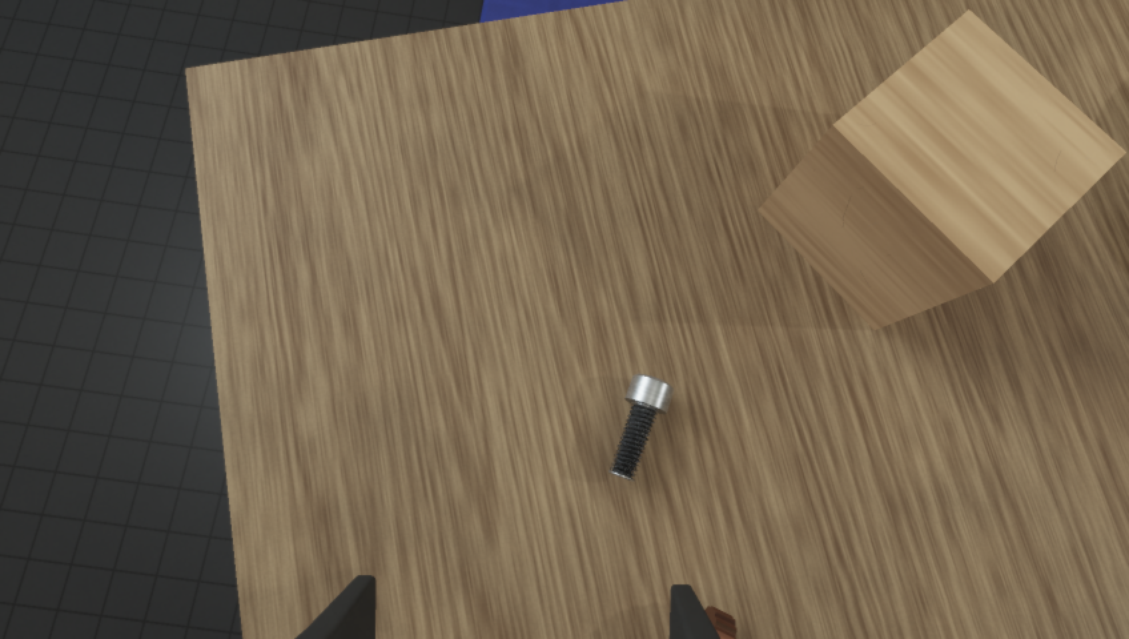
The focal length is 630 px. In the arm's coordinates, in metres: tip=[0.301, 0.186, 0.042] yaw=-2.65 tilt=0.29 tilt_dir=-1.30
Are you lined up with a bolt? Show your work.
Bolt: at (641, 416)
Spot straight below the gripper: (524, 579)
Error right in the image ≈ 0.032 m
Error up in the image ≈ 0.044 m
Image right, in the arm's axes = (cos(yaw), sin(yaw)) = (cos(-2.65), sin(-2.65)) = (-0.882, -0.472)
Image up, in the arm's axes = (-sin(yaw), cos(yaw)) = (0.472, -0.882)
Move = error right · image right + error up · image up = 0.032 · (-0.882, -0.472) + 0.044 · (0.472, -0.882) = (-0.007, -0.054) m
Goal = tip + move = (0.301, 0.186) + (-0.007, -0.054) = (0.294, 0.132) m
Distance to move = √((-0.007)² + (-0.054)²) = 0.054 m
Lined up (within 0.02 m)? 0.054 ≥ 0.02, so no
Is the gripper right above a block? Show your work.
Block: at (939, 177)
Spot straight below the gripper: (524, 579)
Error right in the image ≈ 0.096 m
Error up in the image ≈ 0.098 m
Image right, in the arm's axes = (cos(yaw), sin(yaw)) = (cos(-2.65), sin(-2.65)) = (-0.882, -0.472)
Image up, in the arm's axes = (-sin(yaw), cos(yaw)) = (0.472, -0.882)
Move = error right · image right + error up · image up = 0.096 · (-0.882, -0.472) + 0.098 · (0.472, -0.882) = (-0.038, -0.132) m
Goal = tip + move = (0.301, 0.186) + (-0.038, -0.132) = (0.263, 0.054) m
Distance to move = √((-0.038)² + (-0.132)²) = 0.137 m
Lined up (within 0.02 m)? 0.137 ≥ 0.02, so no
